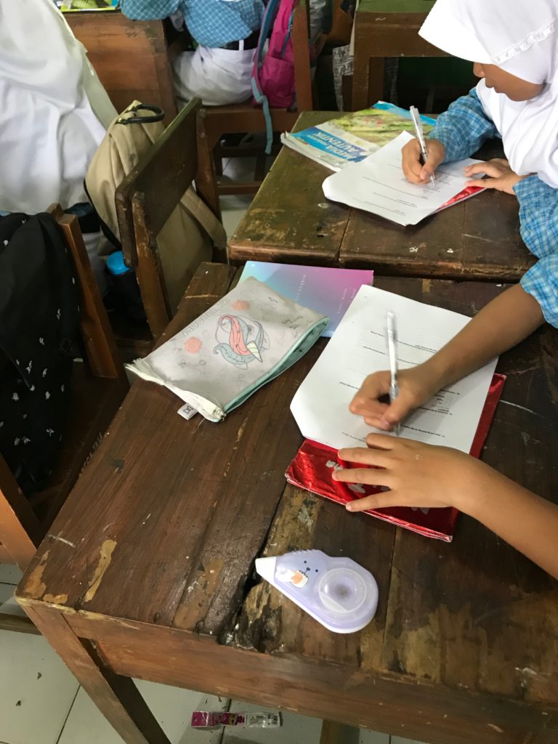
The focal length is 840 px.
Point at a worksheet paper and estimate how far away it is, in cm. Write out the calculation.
Pixel: (373, 357)
Edge pixels: (304, 379), (493, 370)
Size in the image = √((493 − 304)² + (379 − 370)²) = 189 px
Physical size ≈ 19.7 cm
Depth = focal length × physical size / size in the image = 840 × 19.7 / 189 = 87.6 cm
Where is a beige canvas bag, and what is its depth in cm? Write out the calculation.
Pixel: (181, 224)
Edge pixels: (107, 128), (194, 270)
Size in the image = √((194 − 107)² + (270 − 128)²) = 167 px
Physical size ≈ 29.0 cm
Depth = focal length × physical size / size in the image = 840 × 29.0 / 167 = 145.9 cm
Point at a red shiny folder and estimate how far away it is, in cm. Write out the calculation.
Pixel: (407, 517)
Edge pixels: (292, 484), (479, 455)
Size in the image = √((479 − 292)² + (484 − 455)²) = 189 px
Physical size ≈ 17.6 cm
Depth = focal length × physical size / size in the image = 840 × 17.6 / 189 = 78.2 cm
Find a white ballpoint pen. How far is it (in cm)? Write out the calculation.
Pixel: (393, 360)
Edge pixels: (389, 310), (397, 435)
Size in the image = √((397 − 389)² + (435 − 310)²) = 125 px
Physical size ≈ 12.8 cm
Depth = focal length × physical size / size in the image = 840 × 12.8 / 125 = 86.0 cm
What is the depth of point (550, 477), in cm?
77.5
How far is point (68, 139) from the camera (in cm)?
155.2
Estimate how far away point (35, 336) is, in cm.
106.3
